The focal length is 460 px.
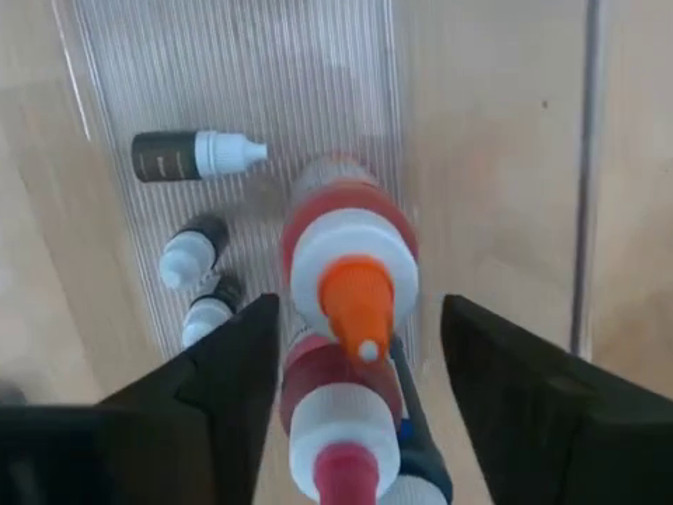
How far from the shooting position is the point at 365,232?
0.087 m

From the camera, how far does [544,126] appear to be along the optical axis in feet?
0.598

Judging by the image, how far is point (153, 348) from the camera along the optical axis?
206 millimetres

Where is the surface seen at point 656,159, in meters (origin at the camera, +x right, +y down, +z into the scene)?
(0.127, -0.037, 0.185)

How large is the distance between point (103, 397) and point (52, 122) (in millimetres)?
128

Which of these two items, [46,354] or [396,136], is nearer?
[396,136]

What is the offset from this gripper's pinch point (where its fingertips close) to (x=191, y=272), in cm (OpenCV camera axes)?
(-5.6, -1.1, 4.7)

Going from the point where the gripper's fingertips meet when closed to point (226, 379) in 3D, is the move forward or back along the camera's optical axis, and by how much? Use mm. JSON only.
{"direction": "back", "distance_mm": 38}

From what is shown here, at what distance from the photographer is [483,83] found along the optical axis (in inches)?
6.98

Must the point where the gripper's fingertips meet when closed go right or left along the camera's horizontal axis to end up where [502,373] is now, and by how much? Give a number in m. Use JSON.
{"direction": "right", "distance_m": 0.023}

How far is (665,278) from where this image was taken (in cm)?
19.8

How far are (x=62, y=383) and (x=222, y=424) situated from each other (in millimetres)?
183

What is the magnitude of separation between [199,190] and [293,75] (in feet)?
0.195

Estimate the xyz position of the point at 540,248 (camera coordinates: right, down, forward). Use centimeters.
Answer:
(8.5, -0.1, 19.3)

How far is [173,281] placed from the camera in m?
0.154

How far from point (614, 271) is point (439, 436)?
11.0 cm

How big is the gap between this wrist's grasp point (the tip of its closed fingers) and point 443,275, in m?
0.097

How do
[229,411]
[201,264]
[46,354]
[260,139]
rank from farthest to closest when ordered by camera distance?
[46,354] > [260,139] > [201,264] > [229,411]

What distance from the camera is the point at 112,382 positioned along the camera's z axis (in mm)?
211

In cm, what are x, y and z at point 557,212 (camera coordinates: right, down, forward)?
(9.0, -1.6, 18.9)

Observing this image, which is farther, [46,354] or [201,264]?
[46,354]

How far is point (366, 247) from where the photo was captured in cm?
8.8

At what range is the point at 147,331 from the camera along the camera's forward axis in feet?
0.669

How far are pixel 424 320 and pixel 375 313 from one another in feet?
0.442

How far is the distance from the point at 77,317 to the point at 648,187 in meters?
0.250

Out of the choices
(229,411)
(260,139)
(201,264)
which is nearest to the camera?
(229,411)
